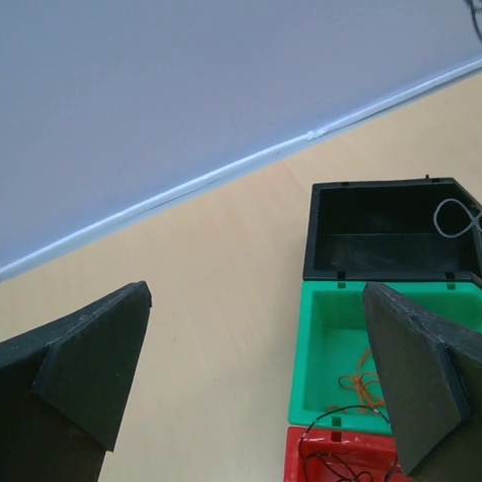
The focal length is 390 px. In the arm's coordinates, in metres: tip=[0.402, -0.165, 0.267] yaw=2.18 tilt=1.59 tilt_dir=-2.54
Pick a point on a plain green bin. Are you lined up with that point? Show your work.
Plain green bin: at (331, 338)
Going straight down, the gripper lands at: (309, 421)
Offset right in the picture ≈ 0.021 m
Offset up in the picture ≈ 0.094 m
Picture right, in the arm's axes = (cos(yaw), sin(yaw)) = (cos(2.18), sin(2.18)) = (-0.572, 0.820)
Picture up, in the arm's axes = (-sin(yaw), cos(yaw)) = (-0.820, -0.572)
Move = offset right * picture right + offset up * picture up = 0.021 * (-0.572, 0.820) + 0.094 * (-0.820, -0.572) = (-0.089, -0.037) m
Goal = tip + move = (0.402, -0.165) + (-0.089, -0.037) = (0.313, -0.202) m
Length of the move = sqrt((-0.089)^2 + (-0.037)^2) = 0.096 m
Lined up (within 0.02 m)? 0.096 >= 0.02, so no
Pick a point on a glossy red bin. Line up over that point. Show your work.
Glossy red bin: at (367, 452)
Going straight down, the gripper lands at: (309, 421)
Offset right in the picture ≈ 0.038 m
Offset up in the picture ≈ -0.021 m
Picture right, in the arm's axes = (cos(yaw), sin(yaw)) = (cos(2.18), sin(2.18)) = (-0.572, 0.820)
Picture up, in the arm's axes = (-sin(yaw), cos(yaw)) = (-0.820, -0.572)
Move = offset right * picture right + offset up * picture up = 0.038 * (-0.572, 0.820) + (-0.021) * (-0.820, -0.572) = (-0.005, 0.043) m
Goal = tip + move = (0.402, -0.165) + (-0.005, 0.043) = (0.397, -0.122) m
Length of the move = sqrt((-0.005)^2 + 0.043^2) = 0.043 m
Lined up already (within 0.02 m)? 0.043 >= 0.02, so no
